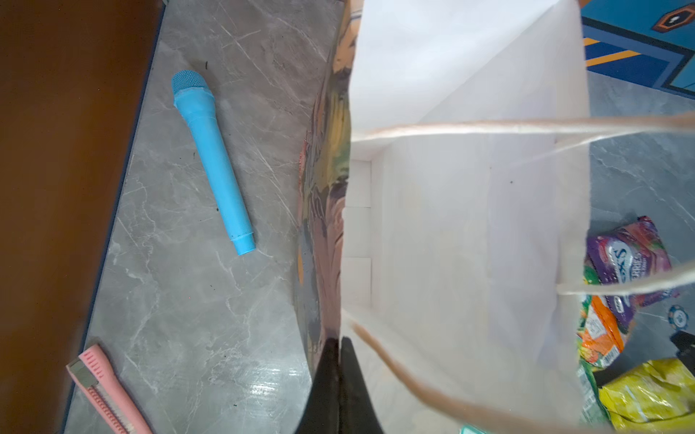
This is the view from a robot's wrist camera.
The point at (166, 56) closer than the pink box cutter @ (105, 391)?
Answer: No
